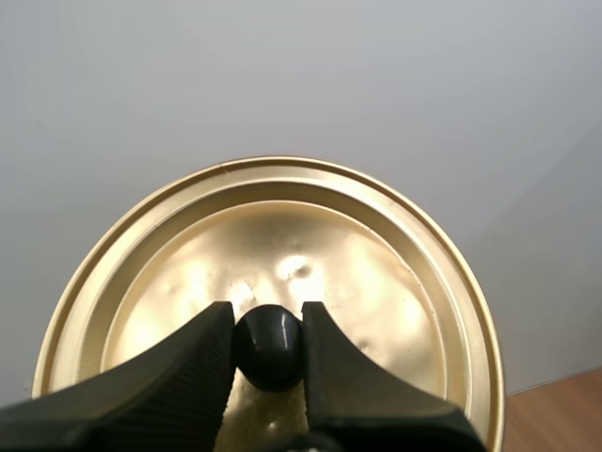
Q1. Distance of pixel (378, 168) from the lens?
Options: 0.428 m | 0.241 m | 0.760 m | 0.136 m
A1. 0.428 m

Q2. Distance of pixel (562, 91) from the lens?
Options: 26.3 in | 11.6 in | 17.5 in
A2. 17.5 in

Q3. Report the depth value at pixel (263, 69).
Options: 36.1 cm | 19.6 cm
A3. 36.1 cm

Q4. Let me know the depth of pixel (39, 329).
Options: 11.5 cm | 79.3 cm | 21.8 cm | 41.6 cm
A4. 41.6 cm

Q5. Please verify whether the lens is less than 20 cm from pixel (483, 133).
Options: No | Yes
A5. No

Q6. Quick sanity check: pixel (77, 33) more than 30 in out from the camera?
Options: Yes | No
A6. No

